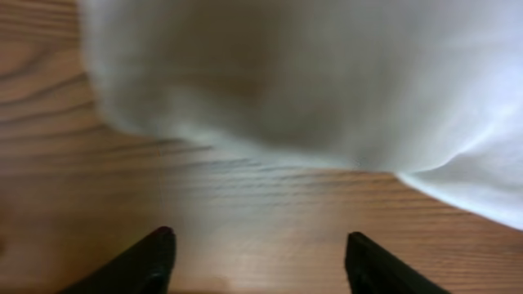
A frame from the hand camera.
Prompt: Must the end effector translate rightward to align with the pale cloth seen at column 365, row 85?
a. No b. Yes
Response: b

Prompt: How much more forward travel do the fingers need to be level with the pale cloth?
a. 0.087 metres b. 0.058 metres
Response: b

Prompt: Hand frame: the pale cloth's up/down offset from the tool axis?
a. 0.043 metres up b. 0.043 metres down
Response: a

